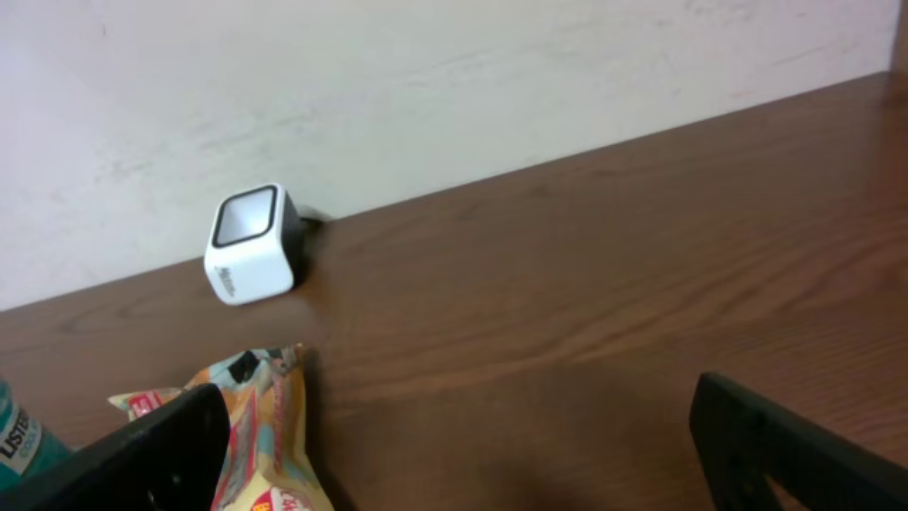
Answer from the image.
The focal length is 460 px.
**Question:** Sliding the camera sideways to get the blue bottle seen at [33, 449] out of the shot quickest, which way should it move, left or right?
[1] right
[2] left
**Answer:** 1

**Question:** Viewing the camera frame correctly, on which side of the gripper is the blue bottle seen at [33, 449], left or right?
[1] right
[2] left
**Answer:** 2

